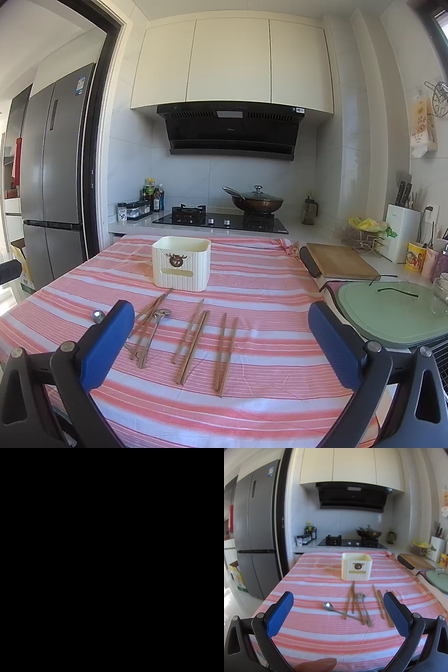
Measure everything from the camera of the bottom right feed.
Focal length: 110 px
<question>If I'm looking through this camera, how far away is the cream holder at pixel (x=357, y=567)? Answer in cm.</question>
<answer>54.2 cm</answer>
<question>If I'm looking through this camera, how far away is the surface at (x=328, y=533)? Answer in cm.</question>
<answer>151.7 cm</answer>
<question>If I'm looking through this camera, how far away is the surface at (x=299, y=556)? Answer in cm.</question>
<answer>105.7 cm</answer>
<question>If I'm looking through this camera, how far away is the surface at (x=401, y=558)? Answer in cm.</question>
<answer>78.8 cm</answer>
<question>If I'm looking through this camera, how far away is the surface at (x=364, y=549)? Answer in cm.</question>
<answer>100.0 cm</answer>
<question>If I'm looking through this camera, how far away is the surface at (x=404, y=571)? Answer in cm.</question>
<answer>66.0 cm</answer>
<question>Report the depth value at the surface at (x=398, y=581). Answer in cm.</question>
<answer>55.6 cm</answer>
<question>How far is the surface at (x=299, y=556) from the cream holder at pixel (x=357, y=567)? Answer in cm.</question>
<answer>70.8 cm</answer>
